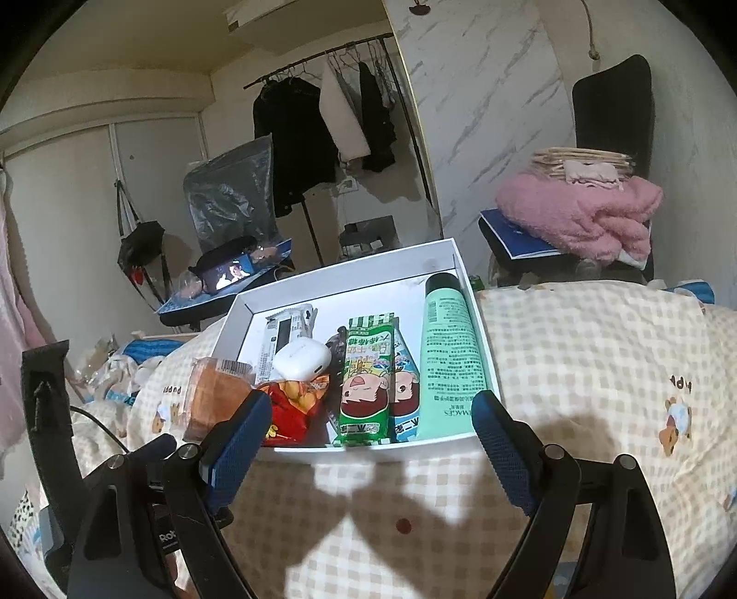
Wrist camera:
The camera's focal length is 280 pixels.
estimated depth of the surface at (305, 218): 1.64m
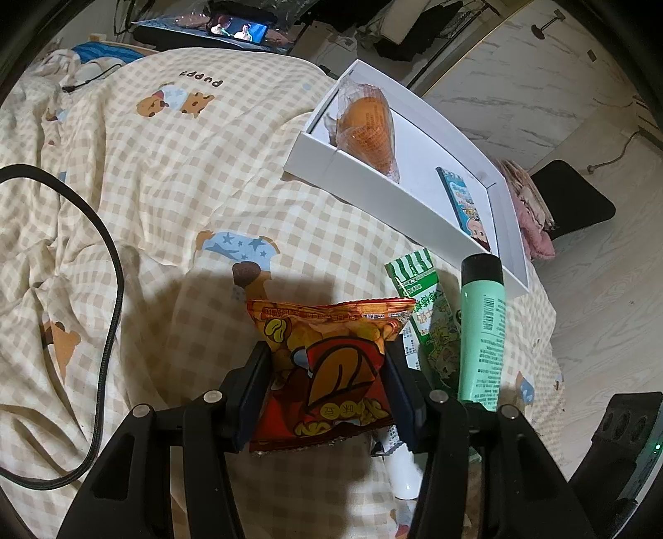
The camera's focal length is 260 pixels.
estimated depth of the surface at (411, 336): 0.17m
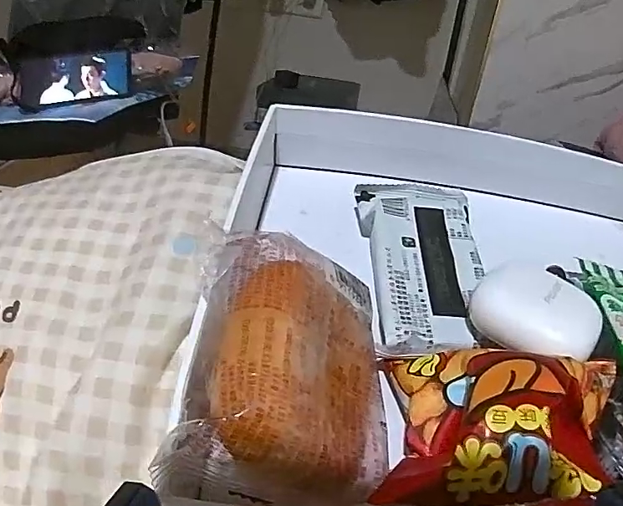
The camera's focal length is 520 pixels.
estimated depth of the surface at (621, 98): 1.02m
